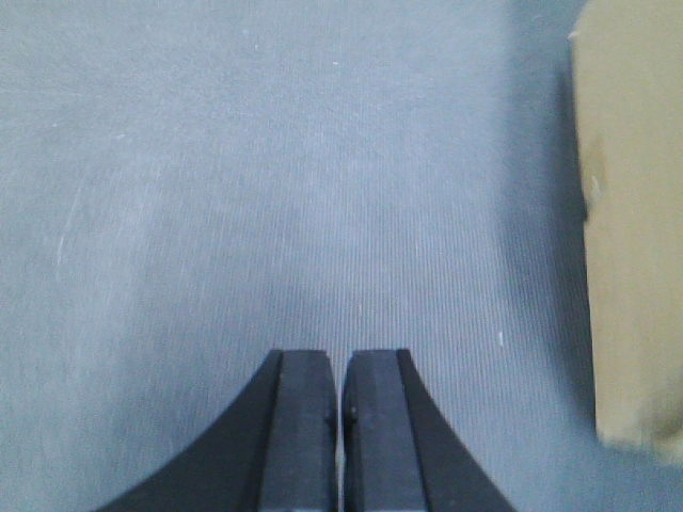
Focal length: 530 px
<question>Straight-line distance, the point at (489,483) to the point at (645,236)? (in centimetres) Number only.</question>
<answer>21.2</answer>
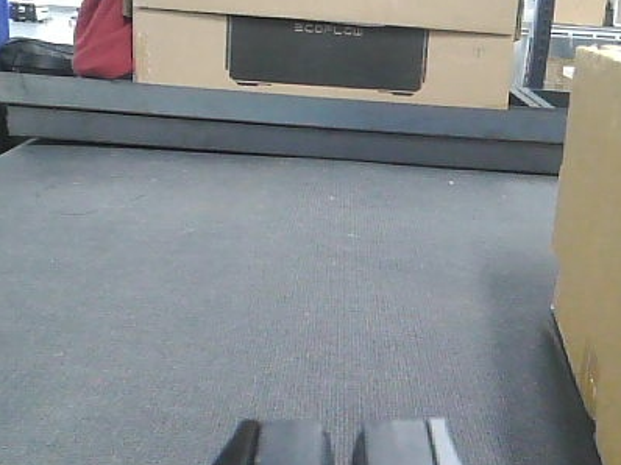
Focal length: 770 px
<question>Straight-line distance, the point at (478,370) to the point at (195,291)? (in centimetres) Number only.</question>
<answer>21.6</answer>
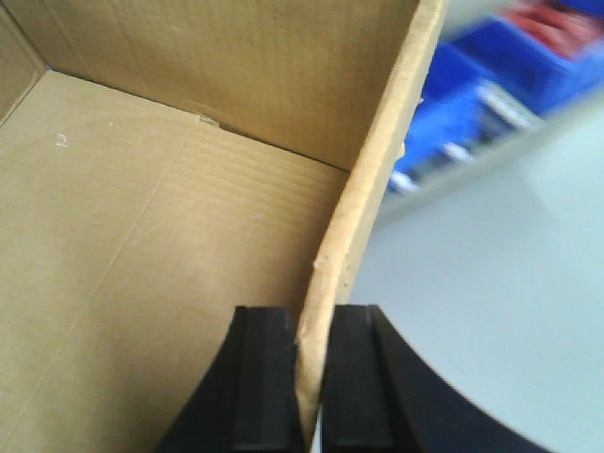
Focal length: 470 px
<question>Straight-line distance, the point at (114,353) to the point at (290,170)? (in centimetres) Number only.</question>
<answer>16.6</answer>
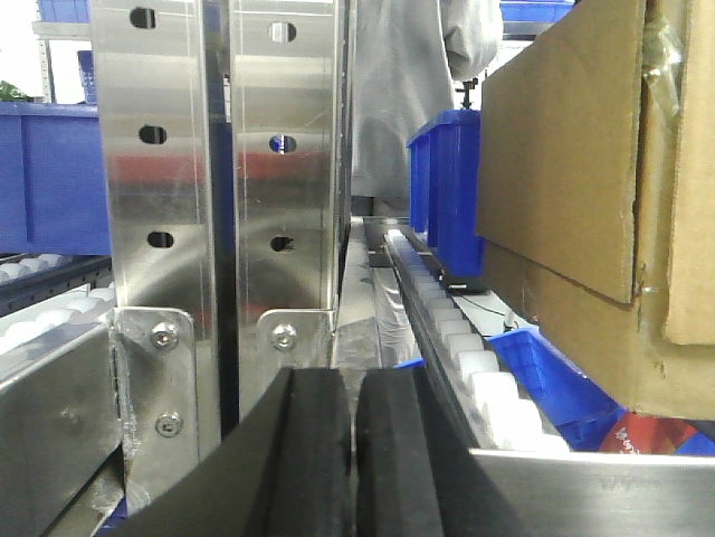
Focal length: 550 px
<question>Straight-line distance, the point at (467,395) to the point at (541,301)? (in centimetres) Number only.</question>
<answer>12.0</answer>
